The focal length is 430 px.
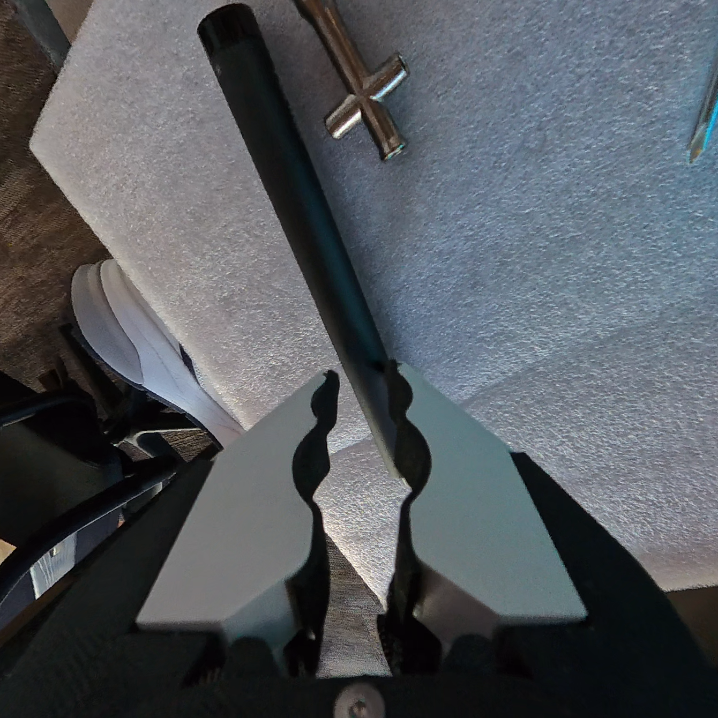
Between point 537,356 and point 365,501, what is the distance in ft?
0.34

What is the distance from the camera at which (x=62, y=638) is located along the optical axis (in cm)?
5.8

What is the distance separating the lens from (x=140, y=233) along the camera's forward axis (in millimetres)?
185

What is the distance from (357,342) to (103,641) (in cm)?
10.6

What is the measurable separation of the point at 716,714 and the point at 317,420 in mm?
86

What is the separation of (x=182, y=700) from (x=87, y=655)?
0.74 inches

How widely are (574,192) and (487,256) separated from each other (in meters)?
0.03

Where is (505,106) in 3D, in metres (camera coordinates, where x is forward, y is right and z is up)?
(0.123, 0.039, 0.065)

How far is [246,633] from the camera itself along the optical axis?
0.198 feet

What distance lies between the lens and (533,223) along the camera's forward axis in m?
0.13

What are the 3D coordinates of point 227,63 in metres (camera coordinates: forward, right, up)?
(0.127, -0.035, 0.077)

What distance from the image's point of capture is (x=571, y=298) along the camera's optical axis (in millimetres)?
134

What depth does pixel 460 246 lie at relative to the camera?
0.464 feet

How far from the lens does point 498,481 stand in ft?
0.28

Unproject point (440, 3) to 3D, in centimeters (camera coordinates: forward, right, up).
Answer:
(12.1, 2.1, 8.8)

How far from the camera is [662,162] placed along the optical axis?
115 mm

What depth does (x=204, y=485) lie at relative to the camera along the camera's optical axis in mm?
86
